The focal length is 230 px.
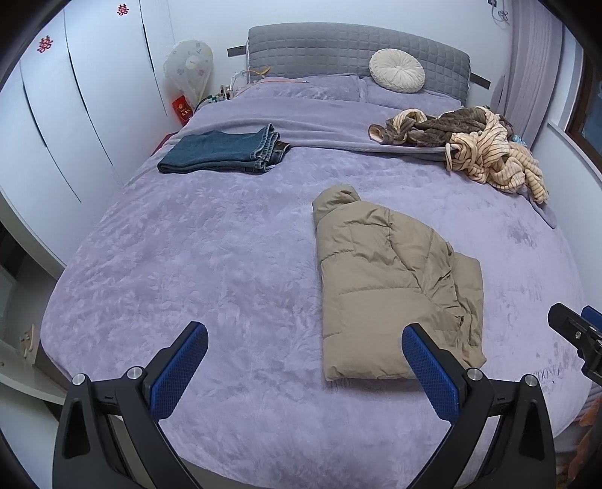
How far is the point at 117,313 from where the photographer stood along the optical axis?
385 mm

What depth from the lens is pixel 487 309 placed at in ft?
1.262

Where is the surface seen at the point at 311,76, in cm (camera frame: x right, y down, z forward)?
(5.8, -125.8, 127.2)

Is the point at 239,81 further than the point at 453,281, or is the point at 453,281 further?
the point at 239,81

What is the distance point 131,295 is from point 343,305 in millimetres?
459

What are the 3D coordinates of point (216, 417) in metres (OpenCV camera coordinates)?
(-0.135, 0.254, 0.281)

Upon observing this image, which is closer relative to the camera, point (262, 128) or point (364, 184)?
point (364, 184)

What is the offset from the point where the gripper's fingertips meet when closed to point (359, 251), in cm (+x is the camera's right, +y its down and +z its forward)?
(8.9, -4.2, 22.5)

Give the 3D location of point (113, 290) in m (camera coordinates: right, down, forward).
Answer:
(-0.458, 0.085, 0.417)

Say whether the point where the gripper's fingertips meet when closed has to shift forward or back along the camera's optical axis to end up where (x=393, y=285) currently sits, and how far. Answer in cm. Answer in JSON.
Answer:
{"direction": "forward", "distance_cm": 19.4}

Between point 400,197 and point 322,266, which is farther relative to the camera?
point 400,197

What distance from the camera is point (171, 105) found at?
5.175 ft

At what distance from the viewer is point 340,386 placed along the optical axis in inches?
13.00

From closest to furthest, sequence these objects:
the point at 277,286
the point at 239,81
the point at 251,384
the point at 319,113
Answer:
1. the point at 251,384
2. the point at 277,286
3. the point at 319,113
4. the point at 239,81

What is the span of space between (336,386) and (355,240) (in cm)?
24.2

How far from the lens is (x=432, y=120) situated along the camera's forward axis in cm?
61.4

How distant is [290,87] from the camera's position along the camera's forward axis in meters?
1.171

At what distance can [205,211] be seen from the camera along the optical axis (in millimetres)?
555

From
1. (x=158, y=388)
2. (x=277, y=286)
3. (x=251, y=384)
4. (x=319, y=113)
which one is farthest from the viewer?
(x=319, y=113)

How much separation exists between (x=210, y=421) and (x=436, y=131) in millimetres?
964

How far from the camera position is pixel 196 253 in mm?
489

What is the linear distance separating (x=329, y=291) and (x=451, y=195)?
1.797ft

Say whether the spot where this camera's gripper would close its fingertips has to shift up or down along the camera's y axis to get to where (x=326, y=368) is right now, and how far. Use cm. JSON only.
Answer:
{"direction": "down", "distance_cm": 12.5}

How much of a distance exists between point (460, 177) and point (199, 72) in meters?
2.032

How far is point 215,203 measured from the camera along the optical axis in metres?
0.567

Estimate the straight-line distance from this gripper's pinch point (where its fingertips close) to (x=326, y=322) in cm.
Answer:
21.9

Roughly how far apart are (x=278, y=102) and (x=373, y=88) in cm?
65.2
